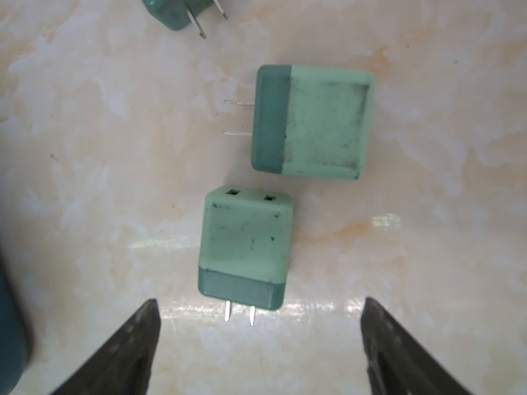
The axial distance from the jaws to the mint green plug at (x=249, y=217) is 1 in.
Depth aside, aligning with the mint green plug at (x=249, y=217) needs a move of 0 in left and 1 in up.
